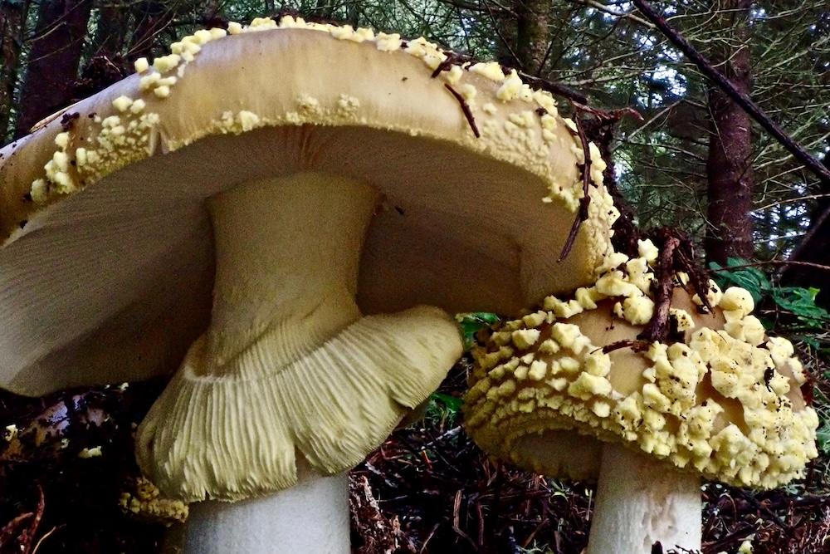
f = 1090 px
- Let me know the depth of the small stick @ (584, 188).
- 27.2 cm
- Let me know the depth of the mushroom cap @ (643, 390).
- 27.3 cm
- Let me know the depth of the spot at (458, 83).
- 25.4 cm
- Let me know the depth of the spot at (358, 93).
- 24.2 cm
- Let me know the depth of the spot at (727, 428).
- 27.2 cm
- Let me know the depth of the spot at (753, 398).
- 27.6 cm
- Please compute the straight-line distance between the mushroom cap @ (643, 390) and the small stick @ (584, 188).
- 5.3 cm
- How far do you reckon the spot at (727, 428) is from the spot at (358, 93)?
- 12.4 cm
